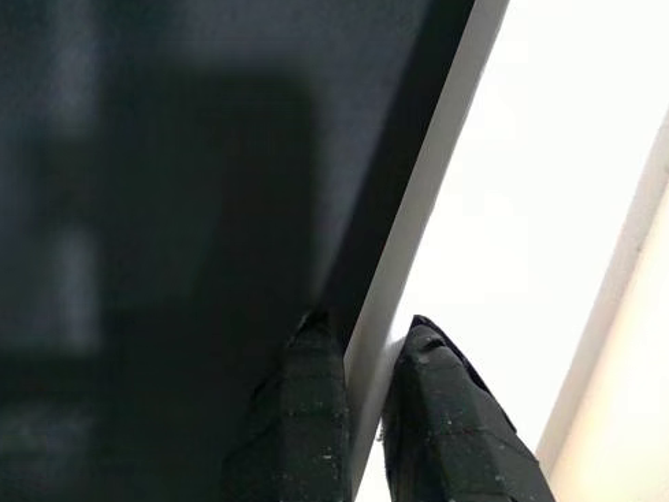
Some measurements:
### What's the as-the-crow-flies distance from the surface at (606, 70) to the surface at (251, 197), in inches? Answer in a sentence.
Measured point to point, the surface at (606, 70) and the surface at (251, 197) are 3.3 inches apart.

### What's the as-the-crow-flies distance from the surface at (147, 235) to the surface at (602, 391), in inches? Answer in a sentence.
Measured point to point, the surface at (147, 235) and the surface at (602, 391) are 4.4 inches apart.

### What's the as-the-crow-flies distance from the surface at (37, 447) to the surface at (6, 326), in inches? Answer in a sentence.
Measured point to point, the surface at (37, 447) and the surface at (6, 326) are 1.1 inches apart.

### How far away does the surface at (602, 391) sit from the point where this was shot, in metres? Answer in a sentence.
In this image, the depth of the surface at (602, 391) is roughly 0.131 metres.

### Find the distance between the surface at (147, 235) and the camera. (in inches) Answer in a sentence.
The surface at (147, 235) has a depth from the camera of 4.7 inches.

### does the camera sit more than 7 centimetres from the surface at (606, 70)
yes

